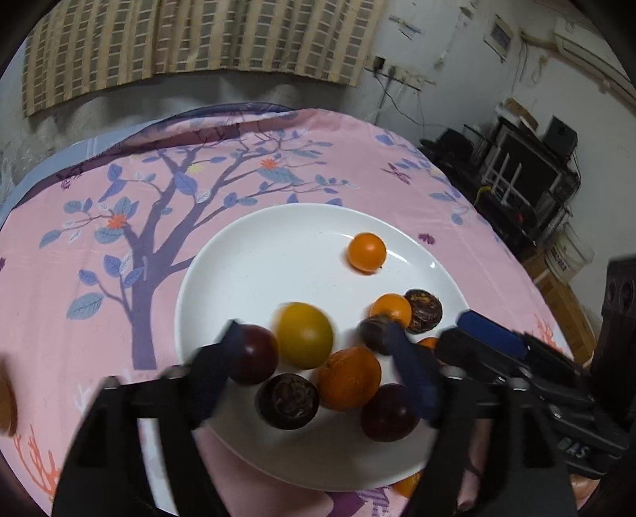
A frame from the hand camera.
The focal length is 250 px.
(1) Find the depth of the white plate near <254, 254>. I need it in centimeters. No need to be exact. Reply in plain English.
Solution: In camera coordinates, the white plate near <254, 254> has a depth of 22cm.
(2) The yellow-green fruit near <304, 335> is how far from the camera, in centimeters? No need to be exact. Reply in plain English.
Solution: The camera sees the yellow-green fruit near <304, 335> at a depth of 15cm.
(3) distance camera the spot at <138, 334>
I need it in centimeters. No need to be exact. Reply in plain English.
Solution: The spot at <138, 334> sits 15cm from the camera.
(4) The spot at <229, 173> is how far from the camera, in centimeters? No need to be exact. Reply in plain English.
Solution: From where the picture was taken, the spot at <229, 173> is about 31cm away.
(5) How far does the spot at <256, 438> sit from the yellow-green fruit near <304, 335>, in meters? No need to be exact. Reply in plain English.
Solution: The direct distance between the yellow-green fruit near <304, 335> and the spot at <256, 438> works out to 0.08m.
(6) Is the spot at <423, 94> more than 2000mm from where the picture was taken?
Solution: no
